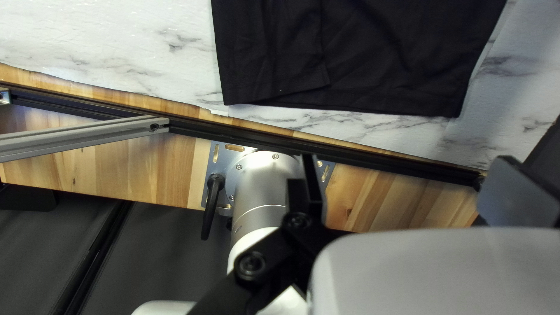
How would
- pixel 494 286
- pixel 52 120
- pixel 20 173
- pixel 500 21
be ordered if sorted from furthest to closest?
pixel 20 173, pixel 52 120, pixel 500 21, pixel 494 286

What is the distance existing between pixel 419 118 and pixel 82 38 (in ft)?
1.455

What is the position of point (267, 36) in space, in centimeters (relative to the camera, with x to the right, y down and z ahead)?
(-0.4, -14.6, 36.4)

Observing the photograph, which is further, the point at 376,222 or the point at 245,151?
the point at 376,222

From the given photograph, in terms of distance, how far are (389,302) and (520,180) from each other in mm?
101

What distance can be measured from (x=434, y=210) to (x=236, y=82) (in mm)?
401

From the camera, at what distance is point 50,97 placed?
1.262ft

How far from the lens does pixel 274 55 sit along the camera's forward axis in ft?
1.232

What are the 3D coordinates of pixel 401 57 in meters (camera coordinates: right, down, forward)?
(0.164, -0.129, 0.386)

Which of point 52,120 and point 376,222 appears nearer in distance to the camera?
point 52,120

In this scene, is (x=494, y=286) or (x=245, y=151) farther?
(x=245, y=151)

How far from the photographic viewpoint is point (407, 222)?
1.773 feet

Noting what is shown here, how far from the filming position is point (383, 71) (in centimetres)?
39.3

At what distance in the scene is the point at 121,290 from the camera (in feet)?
2.344

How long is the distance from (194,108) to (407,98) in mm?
286

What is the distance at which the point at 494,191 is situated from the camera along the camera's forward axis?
0.459 feet

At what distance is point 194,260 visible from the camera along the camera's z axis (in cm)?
79.6

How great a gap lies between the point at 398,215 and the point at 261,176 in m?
0.277

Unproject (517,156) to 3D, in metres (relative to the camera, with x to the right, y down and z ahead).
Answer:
(0.380, -0.005, 0.474)

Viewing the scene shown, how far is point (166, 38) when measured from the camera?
0.363 meters

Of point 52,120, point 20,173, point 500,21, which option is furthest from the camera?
point 20,173

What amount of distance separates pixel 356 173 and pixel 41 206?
0.712 m

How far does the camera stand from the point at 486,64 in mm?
399
